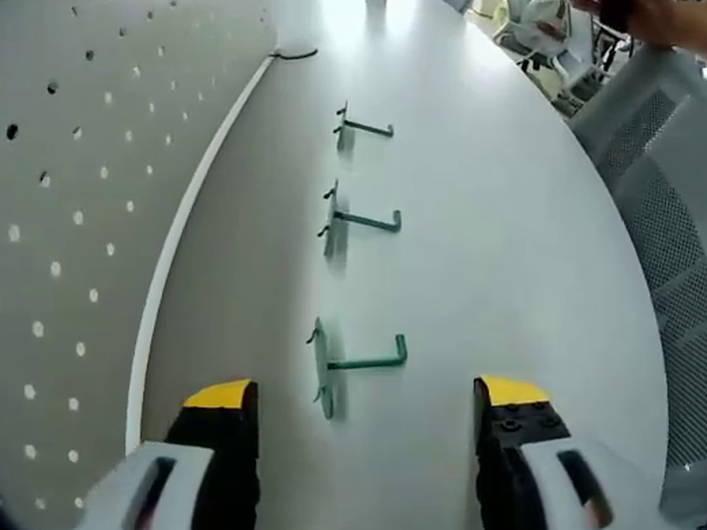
lens-to-point at (330,3) distance: 48 cm
nearer the camera, the point at (587,266) or the point at (561,78): The point at (587,266)
range to the point at (406,71): 26 cm
estimated 3D distance, the point at (561,78) to the point at (587,266): 153 cm
greater camera distance (the point at (320,254), the point at (394,128)): The point at (394,128)
